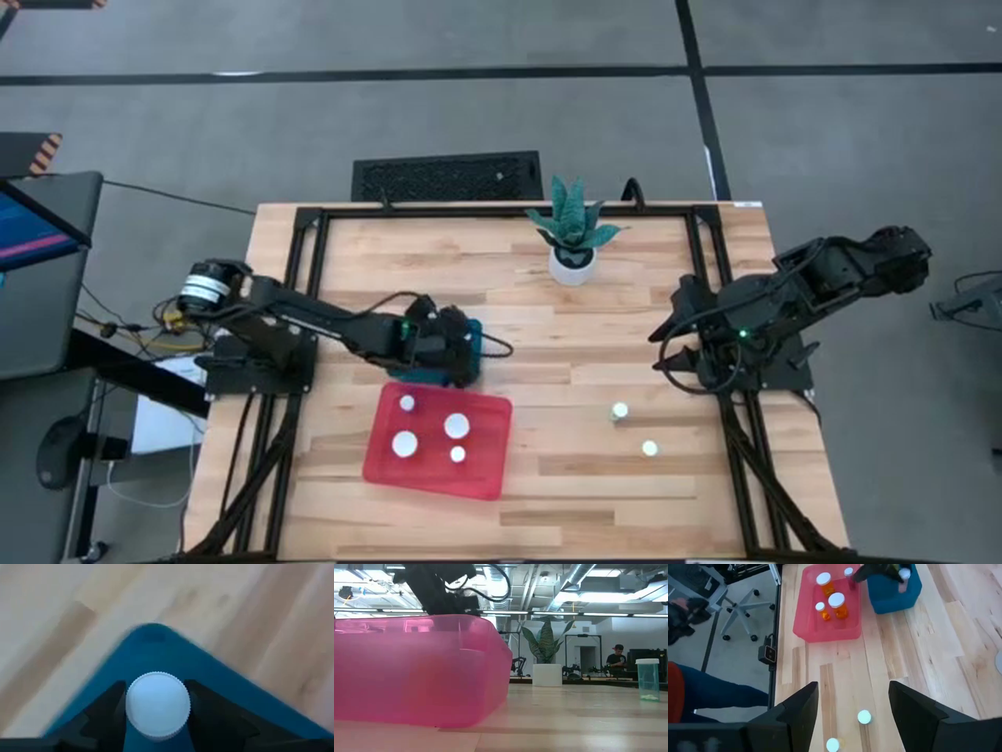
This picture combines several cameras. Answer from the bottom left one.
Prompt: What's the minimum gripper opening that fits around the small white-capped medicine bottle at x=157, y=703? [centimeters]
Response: 2.4 cm

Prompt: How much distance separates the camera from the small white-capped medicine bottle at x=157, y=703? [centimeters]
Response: 9.2 cm

